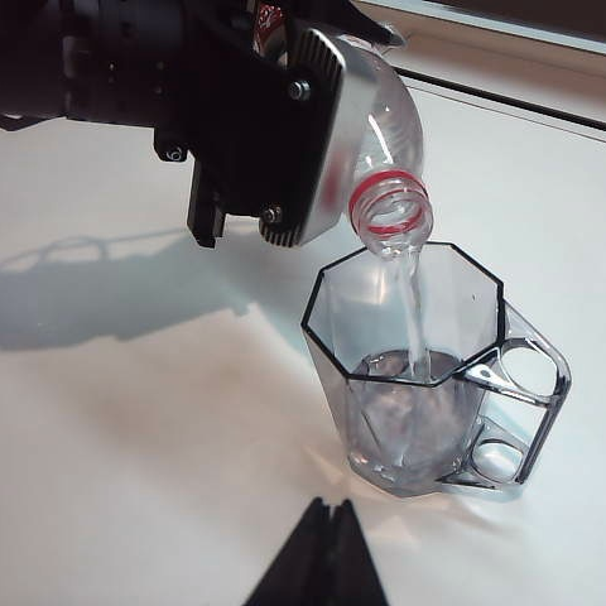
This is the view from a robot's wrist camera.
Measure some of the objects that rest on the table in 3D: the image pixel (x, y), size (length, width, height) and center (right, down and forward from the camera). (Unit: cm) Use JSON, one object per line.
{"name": "clear plastic pitcher", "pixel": [405, 436], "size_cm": [9.6, 6.9, 10.0], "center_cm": [5.7, 3.6, 25.2]}

